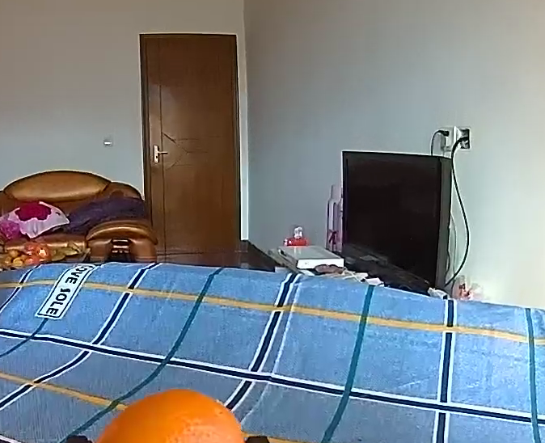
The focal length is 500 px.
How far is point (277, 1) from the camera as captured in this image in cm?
354.8

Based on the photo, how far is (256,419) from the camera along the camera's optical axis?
0.327 metres

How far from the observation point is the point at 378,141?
7.593ft

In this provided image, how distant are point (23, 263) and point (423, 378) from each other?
6.580 ft

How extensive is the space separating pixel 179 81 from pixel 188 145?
610 mm

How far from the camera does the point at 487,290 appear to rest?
1.581 m

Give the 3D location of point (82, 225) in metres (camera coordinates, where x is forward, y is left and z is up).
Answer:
(3.370, 1.345, -0.002)

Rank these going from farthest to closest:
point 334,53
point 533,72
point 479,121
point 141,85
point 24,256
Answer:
1. point 141,85
2. point 334,53
3. point 24,256
4. point 479,121
5. point 533,72

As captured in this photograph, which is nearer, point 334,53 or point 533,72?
point 533,72

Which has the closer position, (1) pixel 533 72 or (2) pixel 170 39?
(1) pixel 533 72

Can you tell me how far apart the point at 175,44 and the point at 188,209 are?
61.37 inches

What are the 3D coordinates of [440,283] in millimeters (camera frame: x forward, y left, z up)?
(1614, -574, -185)

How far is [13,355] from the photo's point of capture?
0.406 meters

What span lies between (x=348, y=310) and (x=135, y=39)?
4.327 metres

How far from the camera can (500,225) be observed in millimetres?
1528

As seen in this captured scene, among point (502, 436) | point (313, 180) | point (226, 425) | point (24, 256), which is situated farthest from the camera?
point (313, 180)

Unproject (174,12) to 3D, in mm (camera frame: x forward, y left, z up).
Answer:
(4272, 799, 1965)

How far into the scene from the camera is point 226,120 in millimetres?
4552

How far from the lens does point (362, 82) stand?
2.446m

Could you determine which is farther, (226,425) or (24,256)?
(24,256)

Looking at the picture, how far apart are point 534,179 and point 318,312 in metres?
1.231

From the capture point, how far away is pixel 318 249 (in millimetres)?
2477

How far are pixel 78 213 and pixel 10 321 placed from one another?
3.254 m
